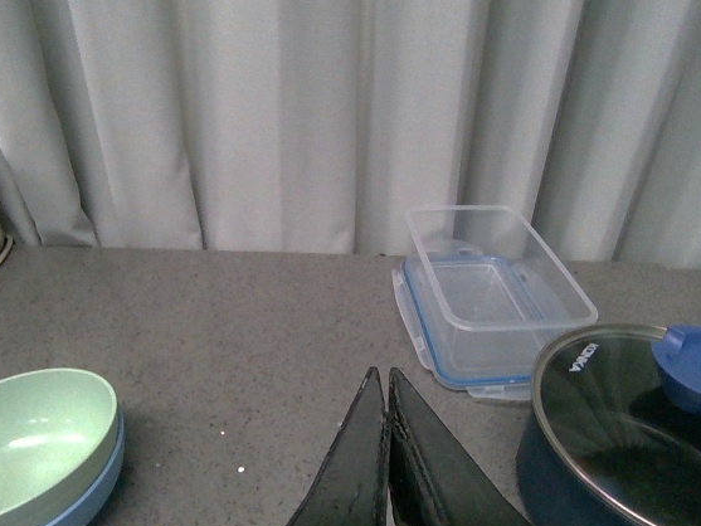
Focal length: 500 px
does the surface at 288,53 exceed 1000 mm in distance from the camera no
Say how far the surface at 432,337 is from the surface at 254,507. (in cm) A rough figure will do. approx. 21 cm
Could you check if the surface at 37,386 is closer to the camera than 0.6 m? yes
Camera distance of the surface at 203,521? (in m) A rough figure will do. approx. 0.33 m
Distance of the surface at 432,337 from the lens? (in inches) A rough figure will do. approx. 18 in
